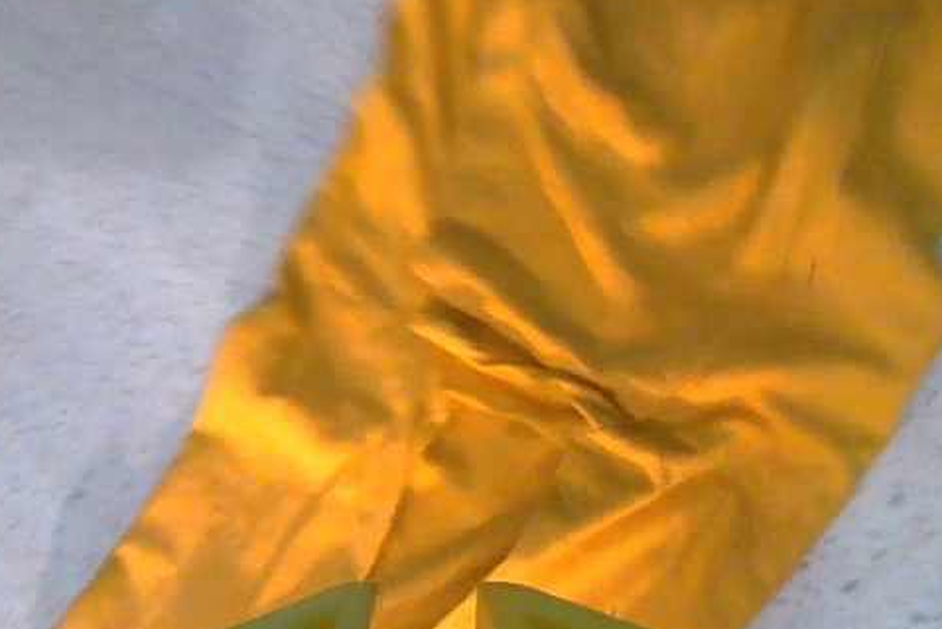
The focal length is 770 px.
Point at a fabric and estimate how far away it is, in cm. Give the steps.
Pixel: (604, 318)
Opposite edges: (304, 223), (839, 506)
Size in pixels = sqrt((839 - 304)**2 + (506 - 223)**2) = 605 px
True size ~ 22.9 cm
Depth = focal length * true size / size in pixels = 770 * 22.9 / 605 = 29.1 cm
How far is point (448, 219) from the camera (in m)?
0.303
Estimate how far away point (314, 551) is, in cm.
30.7
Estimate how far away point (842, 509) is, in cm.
24.8
